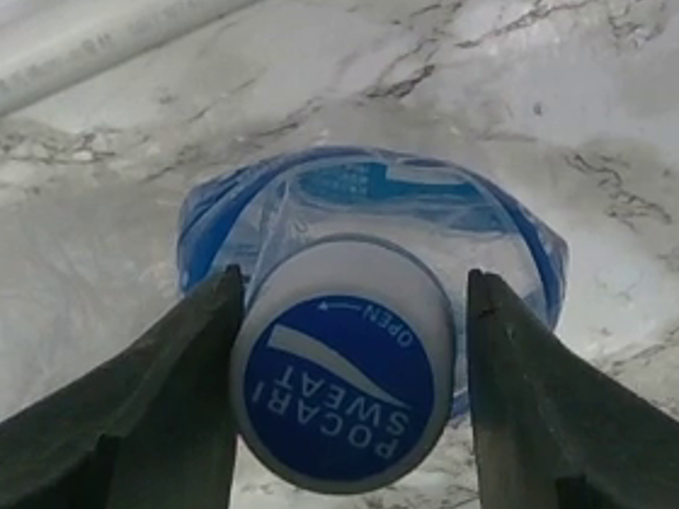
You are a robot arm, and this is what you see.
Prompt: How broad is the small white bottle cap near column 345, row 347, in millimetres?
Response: Close to 30 millimetres.

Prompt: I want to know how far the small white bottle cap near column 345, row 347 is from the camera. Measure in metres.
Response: Estimated at 0.127 metres.

